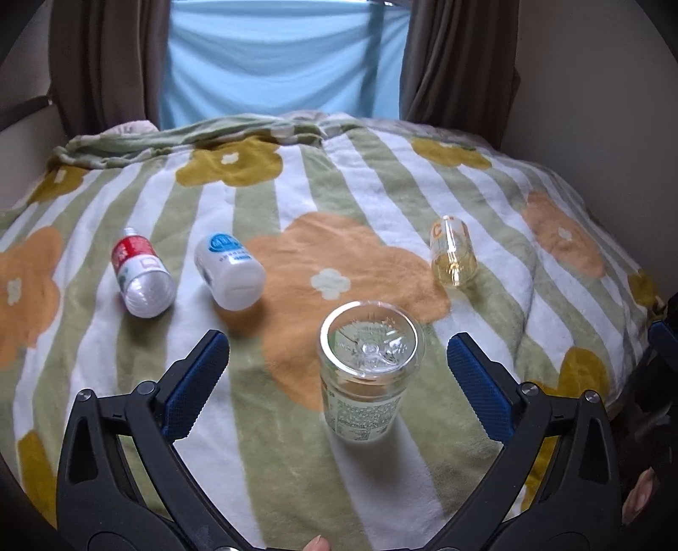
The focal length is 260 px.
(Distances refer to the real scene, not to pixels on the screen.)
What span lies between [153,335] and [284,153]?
46.0 centimetres

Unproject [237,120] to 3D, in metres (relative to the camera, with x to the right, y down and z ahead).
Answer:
(-0.283, -0.389, 0.613)

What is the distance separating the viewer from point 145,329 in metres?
0.216

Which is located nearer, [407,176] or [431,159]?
[407,176]

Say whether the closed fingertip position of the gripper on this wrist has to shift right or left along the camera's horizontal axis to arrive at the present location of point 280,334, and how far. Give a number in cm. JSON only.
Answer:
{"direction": "left", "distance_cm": 5.6}

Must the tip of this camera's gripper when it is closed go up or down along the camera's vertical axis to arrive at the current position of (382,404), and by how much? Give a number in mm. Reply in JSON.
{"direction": "down", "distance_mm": 47}

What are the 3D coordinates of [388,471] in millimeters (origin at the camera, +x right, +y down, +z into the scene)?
(38, 162, 148)

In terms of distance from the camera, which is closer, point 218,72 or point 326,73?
point 218,72

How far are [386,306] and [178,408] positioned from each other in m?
0.129

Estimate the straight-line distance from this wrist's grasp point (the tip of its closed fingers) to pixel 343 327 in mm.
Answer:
18

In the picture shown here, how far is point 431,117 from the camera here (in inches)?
39.15

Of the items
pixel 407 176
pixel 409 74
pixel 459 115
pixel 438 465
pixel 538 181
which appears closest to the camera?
pixel 438 465

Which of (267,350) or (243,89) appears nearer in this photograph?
(267,350)

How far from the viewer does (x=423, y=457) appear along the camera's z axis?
154 millimetres

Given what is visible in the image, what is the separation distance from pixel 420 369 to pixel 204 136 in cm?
69.9

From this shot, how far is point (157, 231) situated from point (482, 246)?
20.52 inches

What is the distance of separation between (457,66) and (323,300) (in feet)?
3.864

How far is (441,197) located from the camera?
18.83 inches

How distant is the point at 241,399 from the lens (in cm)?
18.6

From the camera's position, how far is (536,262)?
0.355 meters

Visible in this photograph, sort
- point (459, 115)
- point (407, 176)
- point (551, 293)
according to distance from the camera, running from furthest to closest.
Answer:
point (459, 115) > point (407, 176) > point (551, 293)

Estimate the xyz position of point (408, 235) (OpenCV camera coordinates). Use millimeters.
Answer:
(104, -37, 382)

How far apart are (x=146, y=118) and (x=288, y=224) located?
0.901 m

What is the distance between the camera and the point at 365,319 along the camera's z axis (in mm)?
153

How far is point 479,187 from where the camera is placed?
0.504 m

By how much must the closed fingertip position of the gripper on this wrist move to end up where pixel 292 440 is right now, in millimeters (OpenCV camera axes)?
(-37, 108, 38)

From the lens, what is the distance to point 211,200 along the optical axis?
41.0 cm
